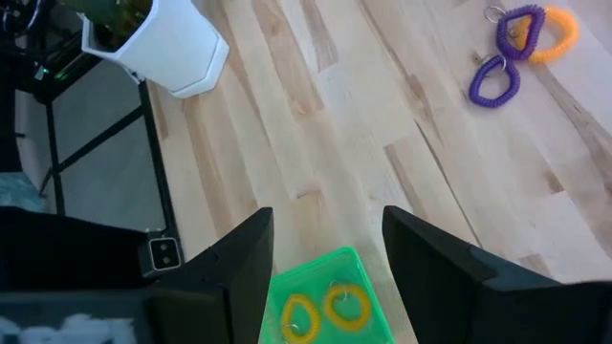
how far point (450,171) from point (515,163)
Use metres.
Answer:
0.058 m
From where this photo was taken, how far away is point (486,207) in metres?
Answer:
0.305 m
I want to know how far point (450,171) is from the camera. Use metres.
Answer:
0.323 m
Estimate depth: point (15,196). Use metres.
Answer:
1.915 m
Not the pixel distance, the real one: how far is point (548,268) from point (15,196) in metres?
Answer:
2.596 m
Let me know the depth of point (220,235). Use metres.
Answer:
0.430 m
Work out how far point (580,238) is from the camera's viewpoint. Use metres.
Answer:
0.272 m
